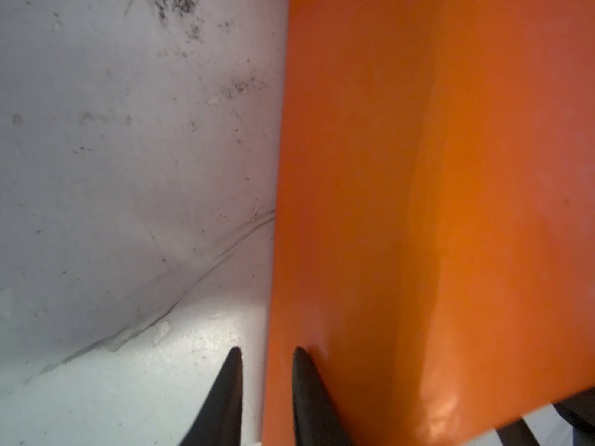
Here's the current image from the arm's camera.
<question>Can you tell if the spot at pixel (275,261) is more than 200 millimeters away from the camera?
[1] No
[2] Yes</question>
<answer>[1]</answer>
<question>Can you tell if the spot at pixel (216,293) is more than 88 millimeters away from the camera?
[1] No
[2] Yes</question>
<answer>[2]</answer>
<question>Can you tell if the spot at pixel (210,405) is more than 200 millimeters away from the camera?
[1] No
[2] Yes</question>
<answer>[1]</answer>
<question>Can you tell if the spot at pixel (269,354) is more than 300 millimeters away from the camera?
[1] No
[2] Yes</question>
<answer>[1]</answer>
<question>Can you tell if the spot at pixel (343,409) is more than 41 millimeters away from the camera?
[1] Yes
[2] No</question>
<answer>[1]</answer>
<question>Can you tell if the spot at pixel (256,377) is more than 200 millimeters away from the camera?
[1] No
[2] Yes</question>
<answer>[1]</answer>
